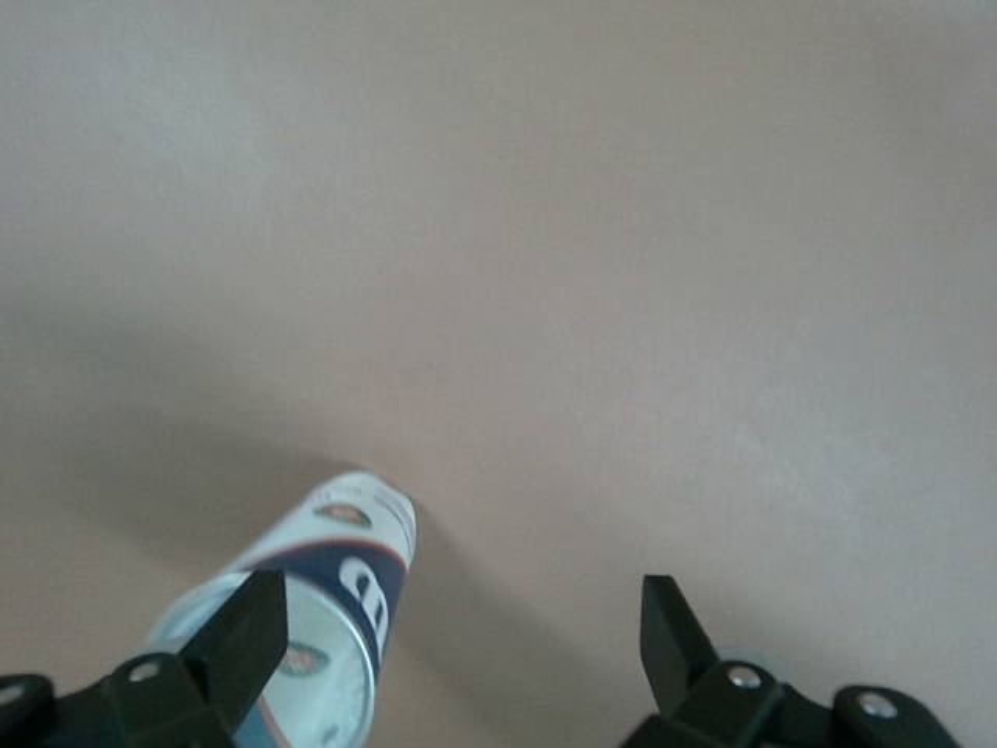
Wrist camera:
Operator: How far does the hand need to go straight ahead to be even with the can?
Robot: About 8.4 cm.
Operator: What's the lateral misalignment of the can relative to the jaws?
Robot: Left by 5.5 cm.
